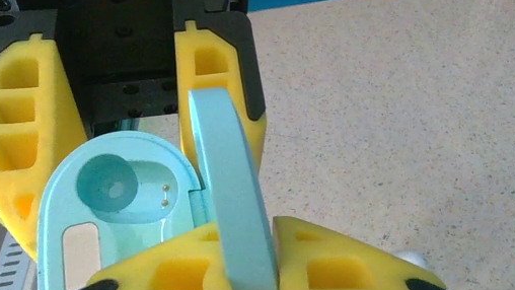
Viewed in portrait after a clockwise quarter-turn, does the case near <111, 207> lie toward the top or bottom?
Top
On which side should I place a label so it sits over the case near <111, 207>, left or right?
Left
